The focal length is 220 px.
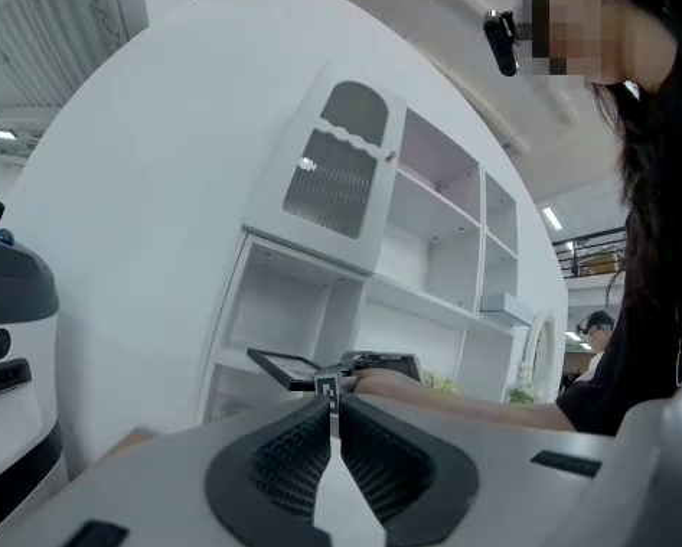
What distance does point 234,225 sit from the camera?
25.41 inches

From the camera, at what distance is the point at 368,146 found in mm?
549

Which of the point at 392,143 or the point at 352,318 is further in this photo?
the point at 392,143

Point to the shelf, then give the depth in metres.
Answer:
(296,300), 0.678 metres

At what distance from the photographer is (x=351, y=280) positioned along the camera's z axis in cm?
51.5

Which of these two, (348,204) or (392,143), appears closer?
(348,204)

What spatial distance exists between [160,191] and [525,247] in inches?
83.30

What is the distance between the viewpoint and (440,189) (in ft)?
3.216

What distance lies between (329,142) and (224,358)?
54.8 centimetres

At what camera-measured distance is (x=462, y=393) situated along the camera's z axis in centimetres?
83.4

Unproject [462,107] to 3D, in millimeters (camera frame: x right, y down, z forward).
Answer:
(933, -1284, 1365)

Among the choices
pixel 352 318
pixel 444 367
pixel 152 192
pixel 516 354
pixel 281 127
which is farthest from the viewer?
pixel 516 354

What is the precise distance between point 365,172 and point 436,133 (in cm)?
46.4

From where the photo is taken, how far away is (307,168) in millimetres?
476

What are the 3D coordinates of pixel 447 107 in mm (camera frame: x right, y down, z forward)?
(747, -1163, 1263)

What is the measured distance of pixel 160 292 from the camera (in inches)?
20.82

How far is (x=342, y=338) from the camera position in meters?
0.501

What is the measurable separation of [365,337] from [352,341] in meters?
0.303
